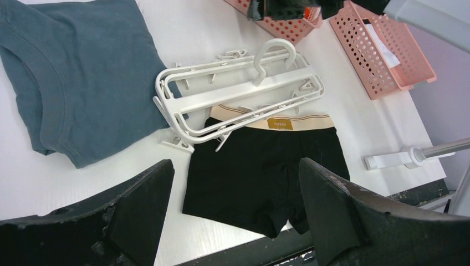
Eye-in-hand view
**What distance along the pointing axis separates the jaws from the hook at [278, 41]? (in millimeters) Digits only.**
290

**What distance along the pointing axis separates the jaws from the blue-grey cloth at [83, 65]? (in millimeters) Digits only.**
214

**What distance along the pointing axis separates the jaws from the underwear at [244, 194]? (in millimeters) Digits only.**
97

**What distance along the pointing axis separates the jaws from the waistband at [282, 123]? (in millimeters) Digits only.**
246

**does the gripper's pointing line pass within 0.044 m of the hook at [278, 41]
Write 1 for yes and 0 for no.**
0

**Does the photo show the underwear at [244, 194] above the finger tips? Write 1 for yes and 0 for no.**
0

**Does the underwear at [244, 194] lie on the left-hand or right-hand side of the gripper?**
right

